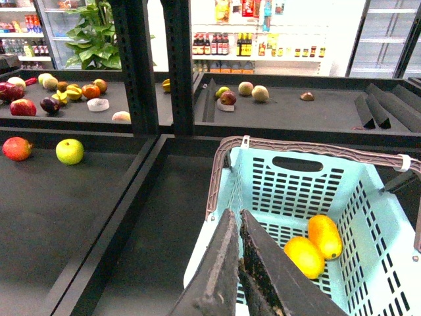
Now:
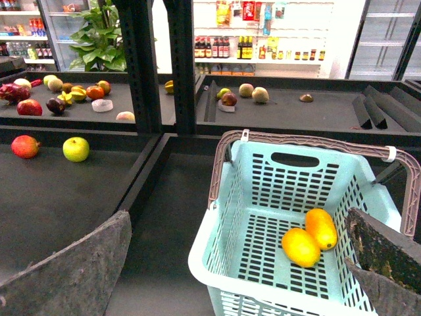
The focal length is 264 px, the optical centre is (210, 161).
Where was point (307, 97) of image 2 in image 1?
[308, 95]
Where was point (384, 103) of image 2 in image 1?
[387, 102]
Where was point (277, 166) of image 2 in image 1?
[278, 170]
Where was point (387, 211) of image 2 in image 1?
[398, 223]
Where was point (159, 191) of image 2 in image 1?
[156, 195]
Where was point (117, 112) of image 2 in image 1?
[113, 112]
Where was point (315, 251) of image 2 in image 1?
[319, 262]
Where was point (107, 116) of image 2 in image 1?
[103, 116]
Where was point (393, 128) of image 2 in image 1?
[397, 127]
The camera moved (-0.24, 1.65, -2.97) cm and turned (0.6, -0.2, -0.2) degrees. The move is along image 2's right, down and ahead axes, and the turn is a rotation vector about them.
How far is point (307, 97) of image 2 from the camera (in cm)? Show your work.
Match in image 1: (308, 95)
Lens distortion: small
Corrected for the turn = (308, 95) rotated by (-0.6, 0.2, 0.2) degrees = (309, 98)
Disparity in x = 309 − 307 = 2 px, too small to triangulate
Depth ≈ 142.0 cm
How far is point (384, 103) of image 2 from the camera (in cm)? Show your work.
Match in image 1: (387, 102)
Lens distortion: small
Corrected for the turn = (387, 102) rotated by (-0.6, 0.2, 0.2) degrees = (388, 105)
Disparity in x = 388 − 384 = 4 px, too small to triangulate
Depth ≈ 132.5 cm
